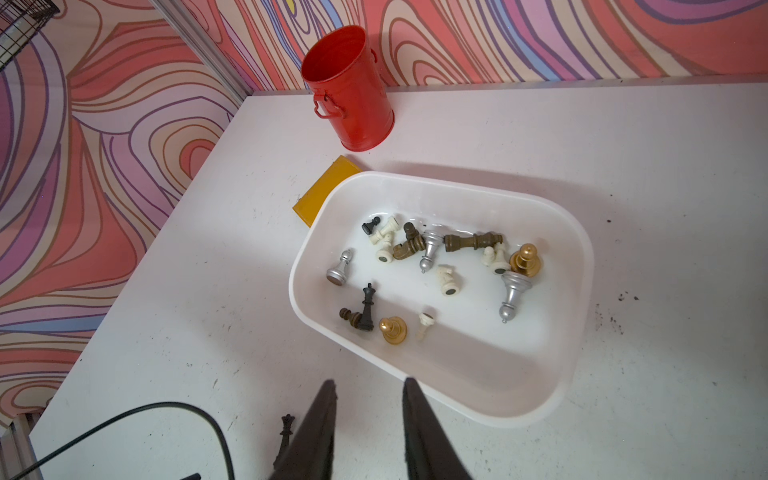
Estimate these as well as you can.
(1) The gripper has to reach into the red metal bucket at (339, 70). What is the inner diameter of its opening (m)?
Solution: About 0.09 m.
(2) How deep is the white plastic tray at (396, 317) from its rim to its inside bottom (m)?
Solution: About 0.06 m.
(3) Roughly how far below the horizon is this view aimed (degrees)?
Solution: About 57°.
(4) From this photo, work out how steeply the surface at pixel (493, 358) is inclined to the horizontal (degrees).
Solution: About 1°.
